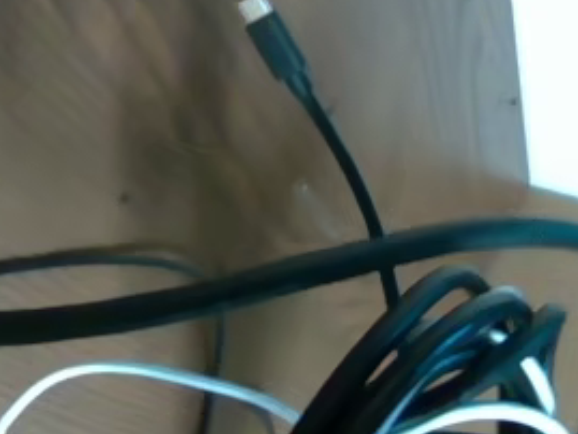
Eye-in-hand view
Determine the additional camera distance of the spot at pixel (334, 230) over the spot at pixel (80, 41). 24.8 cm
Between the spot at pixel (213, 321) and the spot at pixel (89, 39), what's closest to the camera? the spot at pixel (89, 39)
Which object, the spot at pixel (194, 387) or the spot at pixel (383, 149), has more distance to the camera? the spot at pixel (383, 149)
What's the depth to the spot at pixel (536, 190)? 90.5 cm
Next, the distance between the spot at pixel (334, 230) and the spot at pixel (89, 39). 28.1 cm
